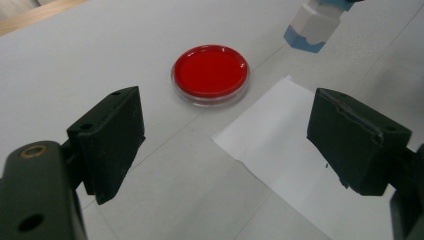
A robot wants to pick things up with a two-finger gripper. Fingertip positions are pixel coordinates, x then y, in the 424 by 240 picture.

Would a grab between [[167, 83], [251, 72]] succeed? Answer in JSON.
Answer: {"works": true}

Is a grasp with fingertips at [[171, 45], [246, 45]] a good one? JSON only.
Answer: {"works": false, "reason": "misses"}

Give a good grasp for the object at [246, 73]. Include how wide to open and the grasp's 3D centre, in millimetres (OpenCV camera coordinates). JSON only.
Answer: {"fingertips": [[167, 80], [252, 76]], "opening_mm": 90, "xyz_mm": [-2, -44, 230]}

